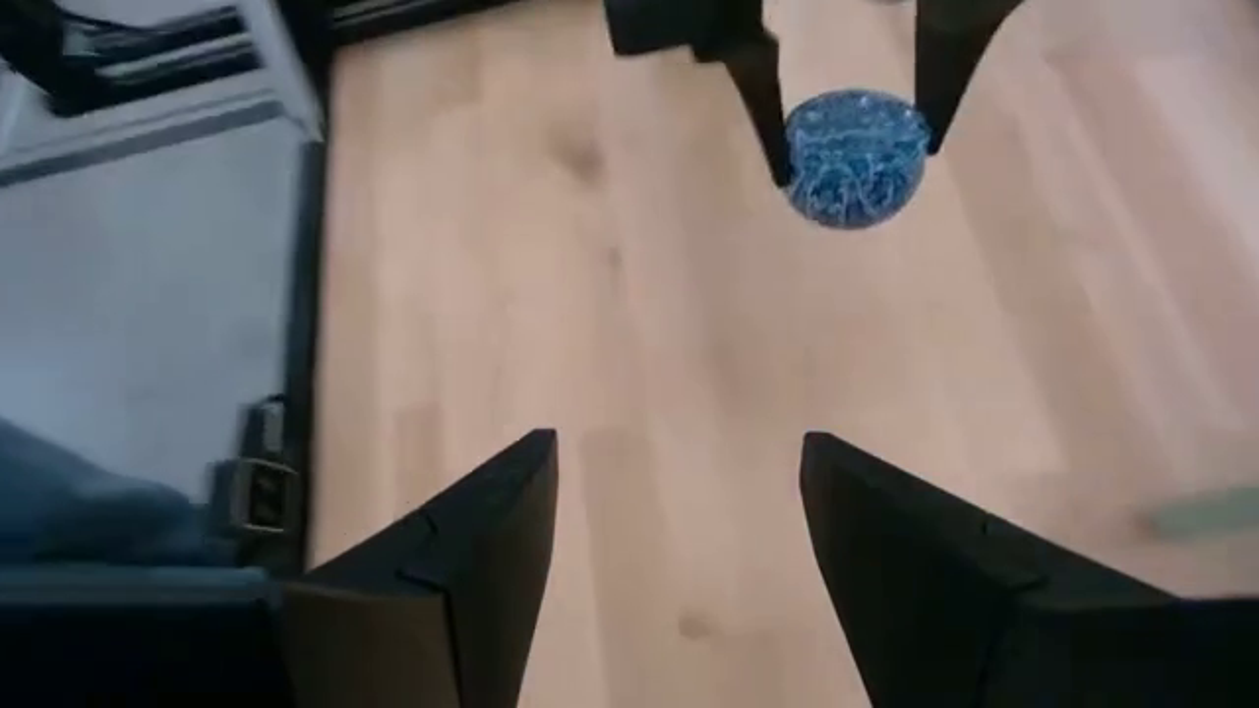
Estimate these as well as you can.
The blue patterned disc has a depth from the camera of 10.9 inches.
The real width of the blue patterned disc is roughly 2.3 inches.
